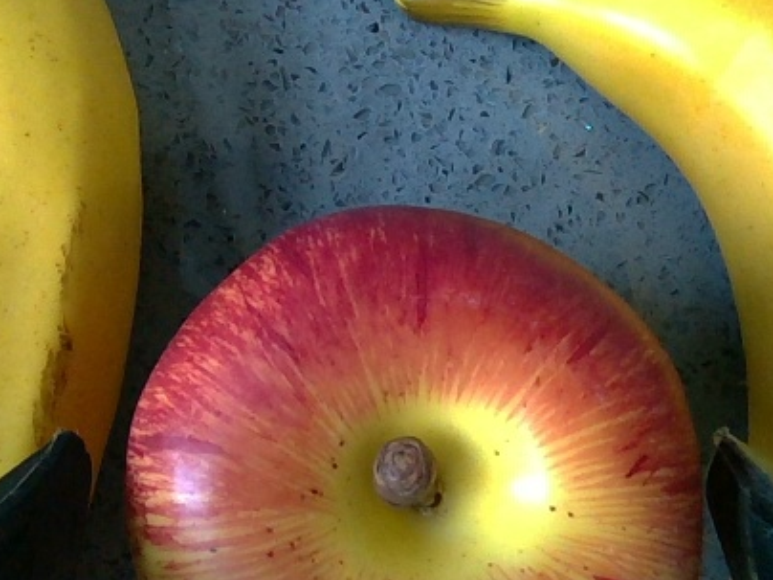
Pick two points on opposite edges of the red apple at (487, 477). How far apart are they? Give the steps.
True size ≈ 6.3 cm
Edges: (129, 477), (699, 477)
Size in the image = 699 - 129 = 570 px
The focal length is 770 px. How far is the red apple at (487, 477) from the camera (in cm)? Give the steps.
Depth = focal length · true size / size in the image = 770 · 6.3 / 570 = 8.5 cm
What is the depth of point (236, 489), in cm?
8.0
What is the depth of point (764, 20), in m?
0.121
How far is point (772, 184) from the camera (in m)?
0.122
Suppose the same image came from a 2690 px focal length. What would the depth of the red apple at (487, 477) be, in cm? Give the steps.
Depth = focal length · true size / size in the image = 2690 · 6.3 / 570 = 29.7 cm
